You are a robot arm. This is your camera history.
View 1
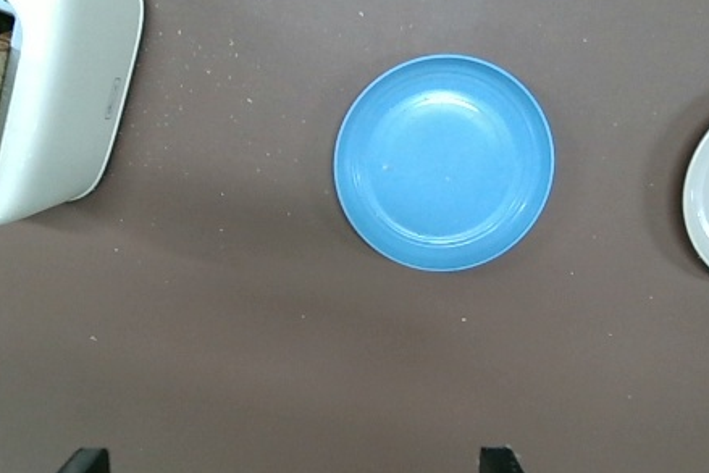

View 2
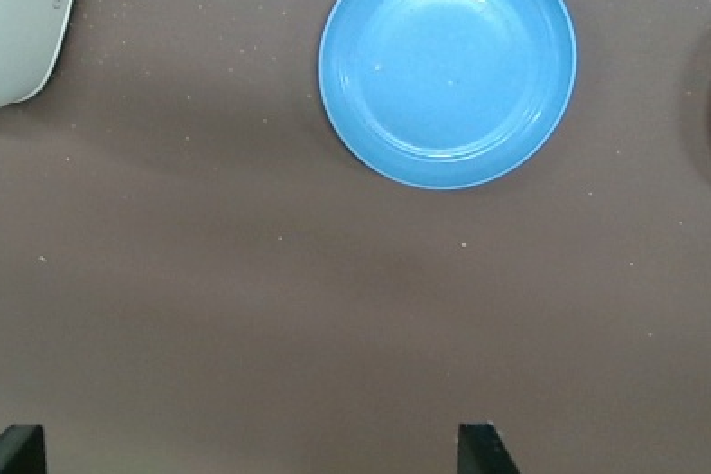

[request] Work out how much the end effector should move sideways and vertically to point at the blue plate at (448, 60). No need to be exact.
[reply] Right 0.13 metres; up 0.12 metres.
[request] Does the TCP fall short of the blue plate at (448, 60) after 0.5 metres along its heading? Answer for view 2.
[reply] No.
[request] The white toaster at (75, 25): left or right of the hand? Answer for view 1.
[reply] Left.
